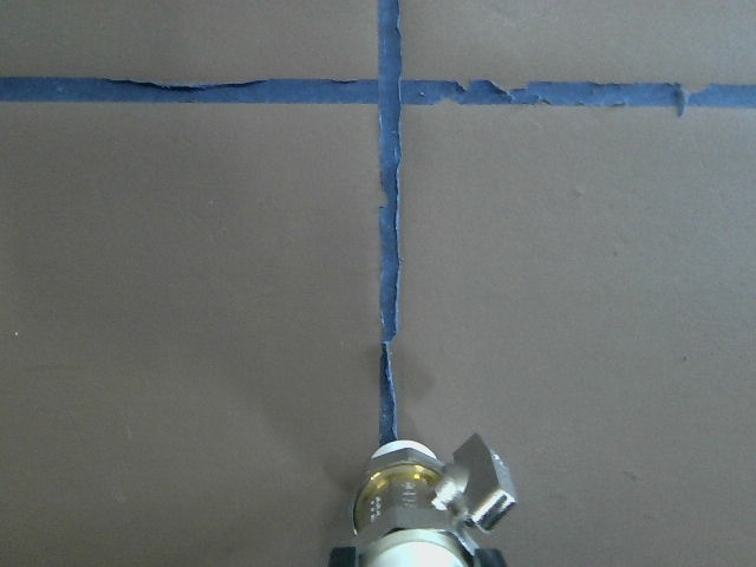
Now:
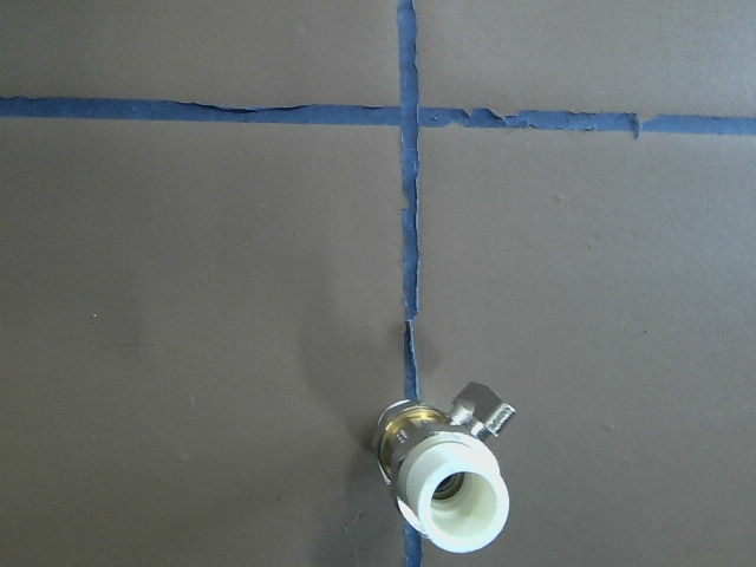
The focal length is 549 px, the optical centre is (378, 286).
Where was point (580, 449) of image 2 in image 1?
[597, 500]
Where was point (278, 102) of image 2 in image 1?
[228, 77]
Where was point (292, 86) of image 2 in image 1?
[245, 57]
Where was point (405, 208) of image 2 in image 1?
[383, 205]
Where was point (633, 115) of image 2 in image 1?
[677, 85]
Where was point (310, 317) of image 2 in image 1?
[266, 337]
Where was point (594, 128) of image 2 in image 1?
[625, 103]
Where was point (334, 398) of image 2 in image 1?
[296, 434]
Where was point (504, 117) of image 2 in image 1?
[510, 91]
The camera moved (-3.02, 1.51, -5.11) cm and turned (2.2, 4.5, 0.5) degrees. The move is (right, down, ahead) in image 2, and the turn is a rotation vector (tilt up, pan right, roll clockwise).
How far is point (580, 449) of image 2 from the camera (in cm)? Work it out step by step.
In image 1: (597, 500)
Lens distortion: small
Without the rotation = (597, 500) rotated by (-2.2, -4.5, -0.5) degrees = (553, 517)
Disparity in y = 517 - 449 = 68 px
Pixels from centre = 517 - 286 = 231 px
Depth = (focal length * move down - pixels from centre * move ahead) / disparity = (549 * 1.51 - 231 * (-5.11)) / 68 = (828.99 - (-1180.41)) / 68 = 2009.4 / 68 = 29.6 cm
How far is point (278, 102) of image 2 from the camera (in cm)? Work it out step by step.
In image 1: (228, 77)
Lens distortion: small
Without the rotation = (228, 77) rotated by (-2.2, -4.5, -0.5) degrees = (181, 97)
Disparity in x = 181 - 278 = -97 px
Pixels from centre = 181 - 378 = -197 px
Depth = (focal length * move right - pixels from centre * move ahead) / disparity = (549 * (-3.02) - (-197) * (-5.11)) / (-97) = (-1657.98 - 1006.67) / (-97) = -2664.65 / (-97) = 27.5 cm
